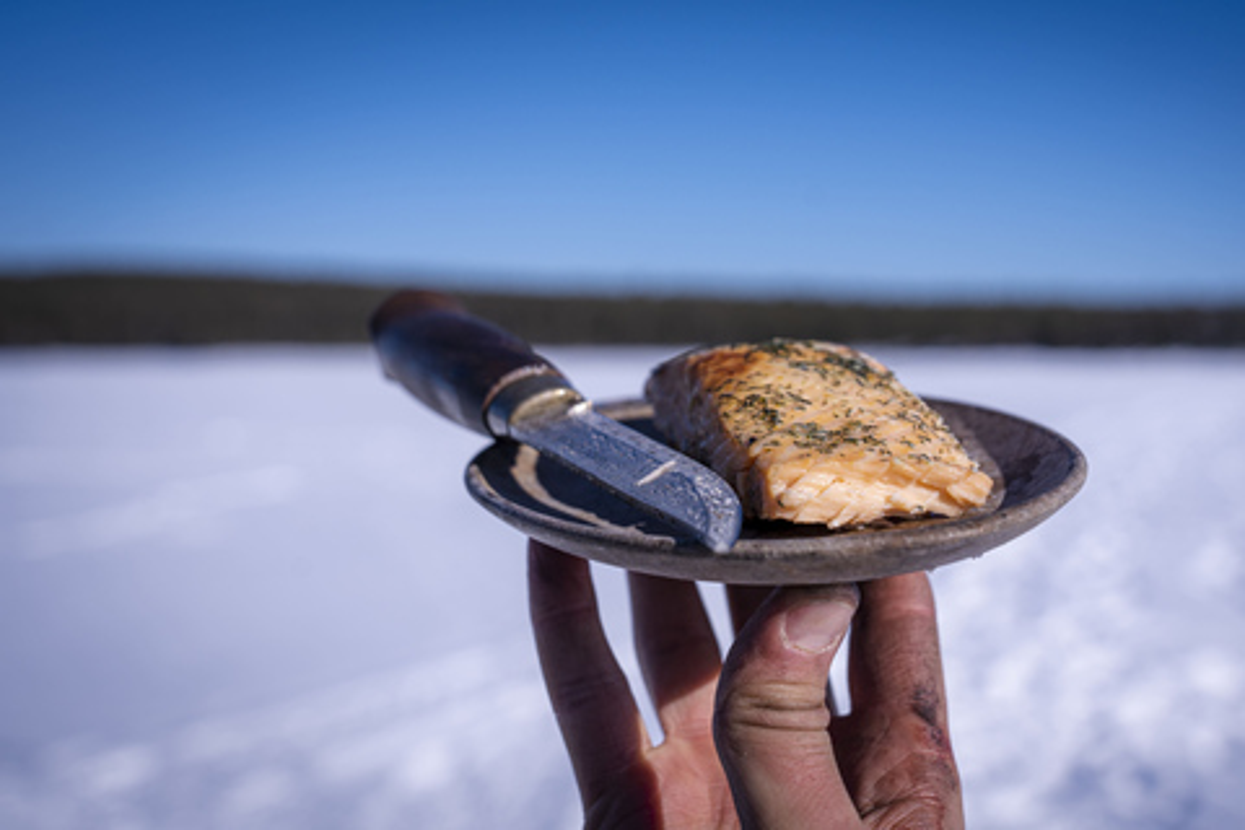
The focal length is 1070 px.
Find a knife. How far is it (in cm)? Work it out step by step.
Position in the image: (543, 411)
Endpoints: (377, 312), (737, 530)
Apparent size = √((737 − 377)² + (530 − 312)²) = 421 px
Real size ≈ 11.9 cm
Distance from the camera = focal length × real size ÷ apparent size = 1070 × 11.9 ÷ 421 = 30.2 cm
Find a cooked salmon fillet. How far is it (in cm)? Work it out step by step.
Position in the image: (813, 434)
Endpoints: (649, 382), (989, 488)
Apparent size = √((989 − 649)² + (488 − 382)²) = 356 px
Real size ≈ 9.2 cm
Distance from the camera = focal length × real size ÷ apparent size = 1070 × 9.2 ÷ 356 = 27.7 cm
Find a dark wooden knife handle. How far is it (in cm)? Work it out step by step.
Position in the image: (450, 354)
Endpoints: (372, 317), (564, 382)
Apparent size = √((564 − 372)² + (382 − 317)²) = 203 px
Real size ≈ 6.2 cm
Distance from the camera = focal length × real size ÷ apparent size = 1070 × 6.2 ÷ 203 = 32.7 cm
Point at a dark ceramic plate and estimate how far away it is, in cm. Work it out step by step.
Position in the image: (784, 545)
Endpoints: (488, 509), (1075, 494)
Apparent size = √((1075 − 488)² + (509 − 494)²) = 587 px
Real size ≈ 13.3 cm
Distance from the camera = focal length × real size ÷ apparent size = 1070 × 13.3 ÷ 587 = 24.2 cm
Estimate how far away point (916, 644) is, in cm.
30.5
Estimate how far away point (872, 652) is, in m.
0.307
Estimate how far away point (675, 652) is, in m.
0.356
